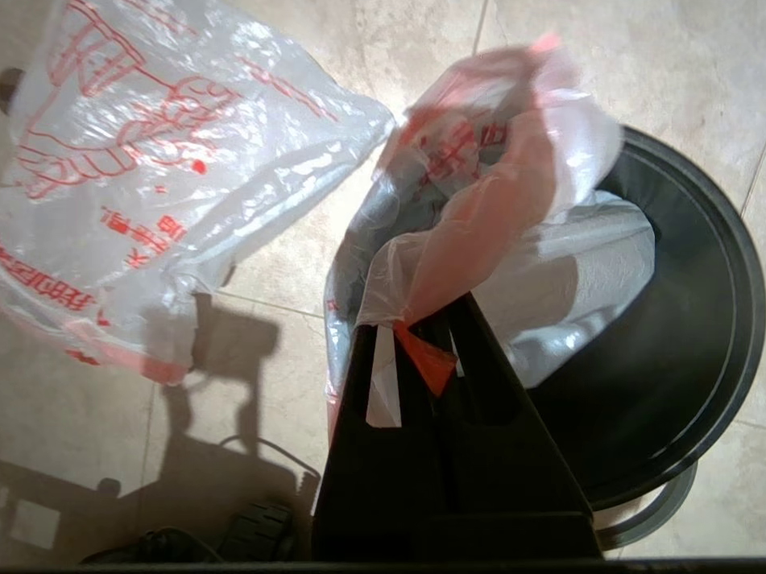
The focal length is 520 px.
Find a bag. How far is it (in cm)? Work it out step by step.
Pixel: (189, 132)
Edge pixels: (20, 85), (252, 251)
Apparent size = sqrt((252 - 20)^2 + (251 - 85)^2) = 285 px
Real size ≈ 29.5 cm
Depth = focal length * real size / apparent size = 520 * 29.5 / 285 = 53.8 cm
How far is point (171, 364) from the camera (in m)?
0.59
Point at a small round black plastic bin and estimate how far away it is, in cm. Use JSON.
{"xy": [637, 403], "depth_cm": 36.6}
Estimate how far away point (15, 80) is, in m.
0.62
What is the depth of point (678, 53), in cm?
50.1
